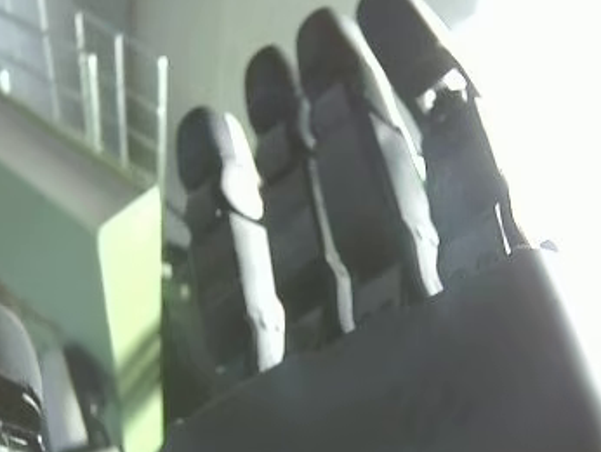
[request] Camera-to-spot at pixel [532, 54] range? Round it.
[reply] about 43 cm
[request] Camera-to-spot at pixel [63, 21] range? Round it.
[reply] about 42 cm
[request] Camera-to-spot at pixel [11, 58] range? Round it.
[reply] about 40 cm
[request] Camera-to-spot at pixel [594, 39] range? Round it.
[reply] about 41 cm
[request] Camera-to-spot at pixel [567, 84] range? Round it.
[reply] about 44 cm
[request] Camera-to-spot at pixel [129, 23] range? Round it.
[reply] about 51 cm
